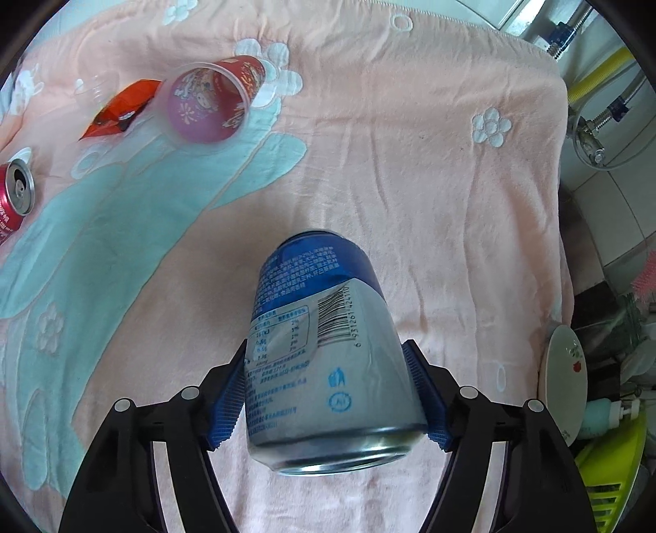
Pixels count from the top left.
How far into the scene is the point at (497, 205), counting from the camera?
I'd say 21.6 centimeters.

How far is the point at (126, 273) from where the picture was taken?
I'd say 13.3 centimeters.

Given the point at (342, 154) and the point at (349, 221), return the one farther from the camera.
The point at (342, 154) sits farther back.

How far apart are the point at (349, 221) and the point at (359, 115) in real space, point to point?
I'd say 12.9 centimeters.

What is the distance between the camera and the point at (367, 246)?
Maybe 20.1 centimeters.

